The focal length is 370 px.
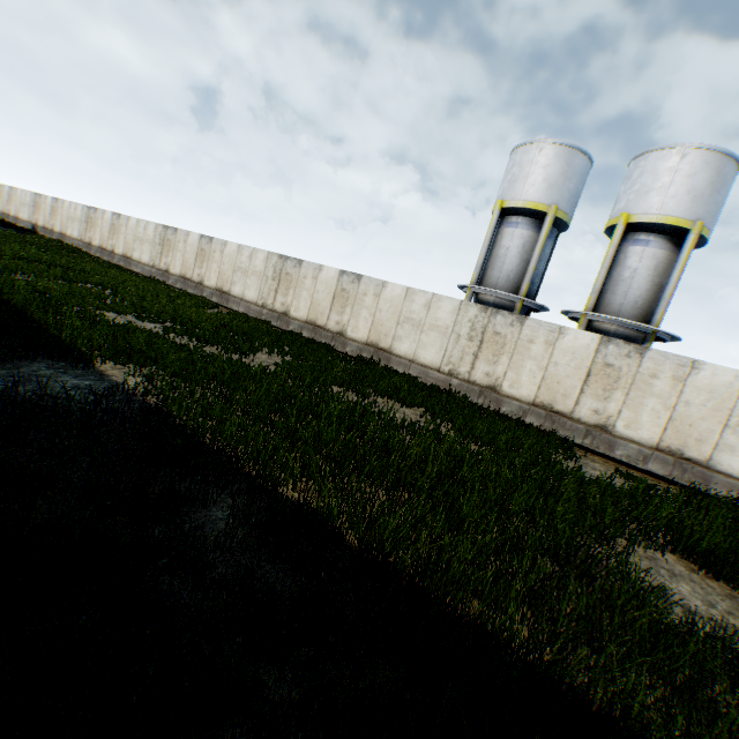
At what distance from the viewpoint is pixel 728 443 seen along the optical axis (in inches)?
416

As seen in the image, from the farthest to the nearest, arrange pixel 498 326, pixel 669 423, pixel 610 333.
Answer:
pixel 610 333 → pixel 498 326 → pixel 669 423

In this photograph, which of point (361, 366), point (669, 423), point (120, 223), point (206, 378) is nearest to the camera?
point (206, 378)

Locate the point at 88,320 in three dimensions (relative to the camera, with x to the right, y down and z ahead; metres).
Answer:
(-6.79, -1.19, 8.93)

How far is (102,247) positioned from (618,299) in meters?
34.8

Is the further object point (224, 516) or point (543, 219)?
point (543, 219)

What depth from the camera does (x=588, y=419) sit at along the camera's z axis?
1230 centimetres

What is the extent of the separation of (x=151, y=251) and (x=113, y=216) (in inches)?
241

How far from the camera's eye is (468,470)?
6297 mm

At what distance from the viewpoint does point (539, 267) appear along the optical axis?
19609mm

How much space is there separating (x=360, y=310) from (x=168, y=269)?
15.4 meters

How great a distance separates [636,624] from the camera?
3.56 m

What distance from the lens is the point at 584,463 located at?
1077 cm

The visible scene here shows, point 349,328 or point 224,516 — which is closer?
point 224,516

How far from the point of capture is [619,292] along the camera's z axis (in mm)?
17031

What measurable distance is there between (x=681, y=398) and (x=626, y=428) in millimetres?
1703

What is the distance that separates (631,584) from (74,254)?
105 feet

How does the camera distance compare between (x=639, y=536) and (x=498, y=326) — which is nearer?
(x=639, y=536)

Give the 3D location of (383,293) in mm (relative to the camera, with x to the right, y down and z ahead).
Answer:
(632, -3313, 16188)

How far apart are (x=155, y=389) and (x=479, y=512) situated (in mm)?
5632

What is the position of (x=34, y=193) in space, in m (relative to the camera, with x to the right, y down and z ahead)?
(-32.03, -16.81, 35.28)

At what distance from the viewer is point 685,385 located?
11.0 meters

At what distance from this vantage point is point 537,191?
18.3 m
